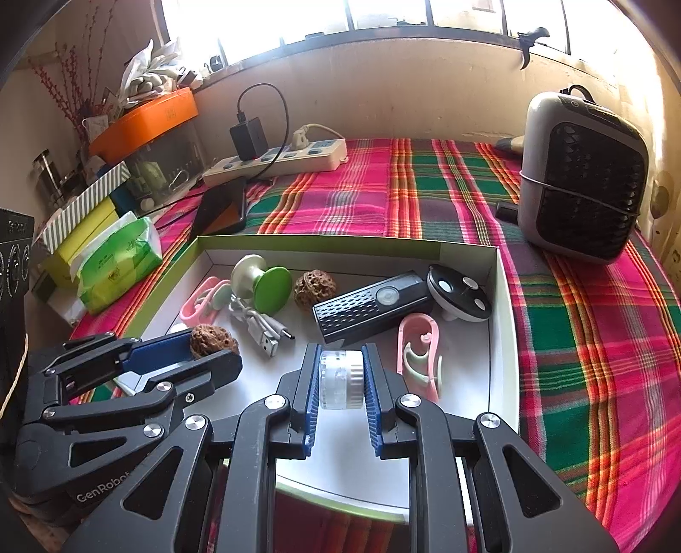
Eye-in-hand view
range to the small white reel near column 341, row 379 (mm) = 106
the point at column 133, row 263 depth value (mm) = 230
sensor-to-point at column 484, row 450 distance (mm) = 53
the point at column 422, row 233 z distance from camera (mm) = 214
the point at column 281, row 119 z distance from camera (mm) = 448
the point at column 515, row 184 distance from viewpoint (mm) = 255
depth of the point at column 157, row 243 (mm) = 268
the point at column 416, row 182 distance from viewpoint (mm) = 280
